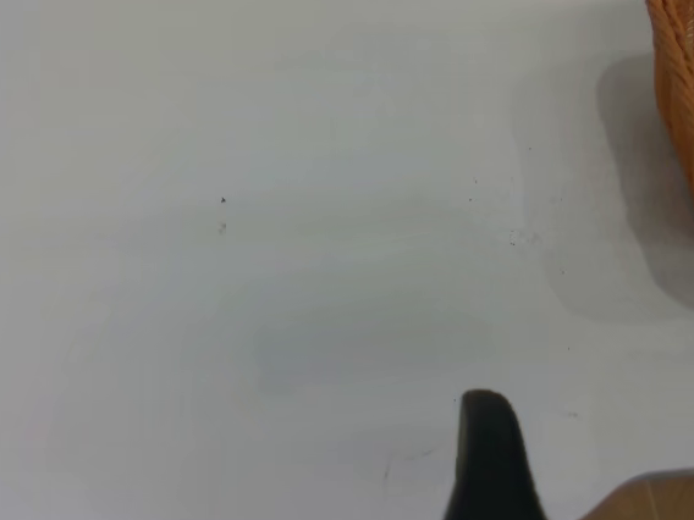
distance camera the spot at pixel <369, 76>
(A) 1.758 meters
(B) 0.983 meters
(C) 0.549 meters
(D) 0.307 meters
C
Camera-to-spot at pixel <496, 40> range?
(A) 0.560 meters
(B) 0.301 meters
A
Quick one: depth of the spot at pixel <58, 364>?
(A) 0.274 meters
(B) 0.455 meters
B
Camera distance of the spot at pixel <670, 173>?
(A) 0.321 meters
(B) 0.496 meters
B
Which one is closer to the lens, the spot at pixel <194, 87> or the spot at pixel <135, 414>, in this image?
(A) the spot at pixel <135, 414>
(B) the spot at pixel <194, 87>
A
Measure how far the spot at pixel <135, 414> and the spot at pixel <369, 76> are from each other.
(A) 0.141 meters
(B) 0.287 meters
B
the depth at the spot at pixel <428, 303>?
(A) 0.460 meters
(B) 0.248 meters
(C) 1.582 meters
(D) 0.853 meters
A
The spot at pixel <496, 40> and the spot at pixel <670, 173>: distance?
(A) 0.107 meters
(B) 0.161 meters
B
